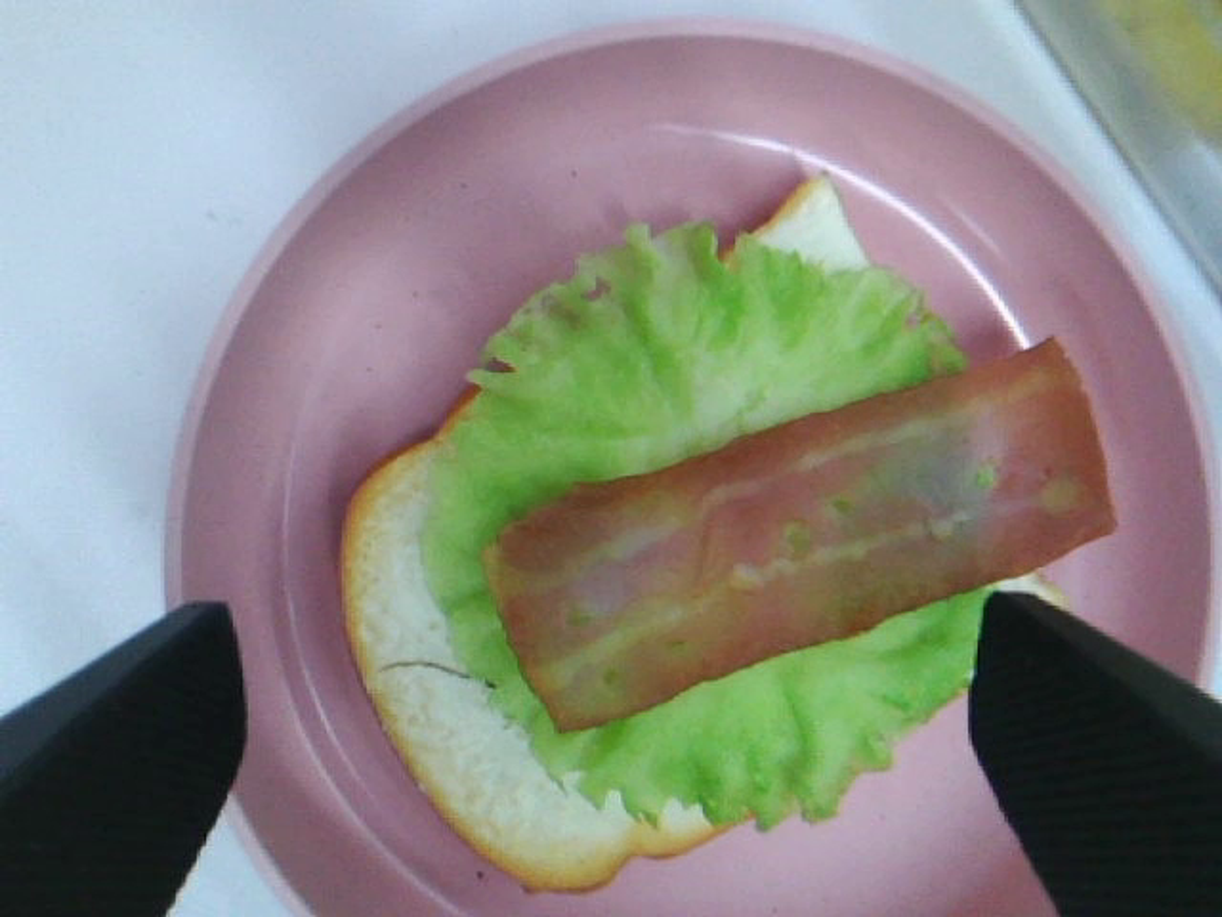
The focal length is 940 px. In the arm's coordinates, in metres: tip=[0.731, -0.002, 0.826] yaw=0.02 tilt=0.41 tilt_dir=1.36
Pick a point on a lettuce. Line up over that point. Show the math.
Lettuce: at (632, 363)
Going straight down, the gripper lands at: (574, 603)
Gap right in the image ~ 0.012 m
Gap up in the image ~ 0.044 m
Image right, in the arm's axes = (cos(yaw), sin(yaw)) = (cos(0.02), sin(0.02)) = (1.000, 0.020)
Image up, in the arm's axes = (-sin(yaw), cos(yaw)) = (-0.020, 1.000)
Move = gap right * image right + gap up * image up = 0.012 * (1.000, 0.020) + 0.044 * (-0.020, 1.000) = (0.011, 0.044) m
Target = tip + move = (0.731, -0.002) + (0.011, 0.044) = (0.742, 0.042) m
Distance to move = sqrt(0.011**2 + 0.044**2) = 0.045 m
Lined up before the move (within 0.02 m)? 0.045 >= 0.02, so no
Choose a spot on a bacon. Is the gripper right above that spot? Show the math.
Bacon: at (802, 533)
Going straight down, the gripper lands at: (574, 603)
Gap right in the image ~ 0.039 m
Gap up in the image ~ 0.013 m
Image right, in the arm's axes = (cos(yaw), sin(yaw)) = (cos(0.02), sin(0.02)) = (1.000, 0.020)
Image up, in the arm's axes = (-sin(yaw), cos(yaw)) = (-0.020, 1.000)
Move = gap right * image right + gap up * image up = 0.039 * (1.000, 0.020) + 0.013 * (-0.020, 1.000) = (0.039, 0.014) m
Target = tip + move = (0.731, -0.002) + (0.039, 0.014) = (0.770, 0.012) m
Distance to move = sqrt(0.039**2 + 0.014**2) = 0.041 m
Lined up (within 0.02 m)? 0.041 >= 0.02, so no
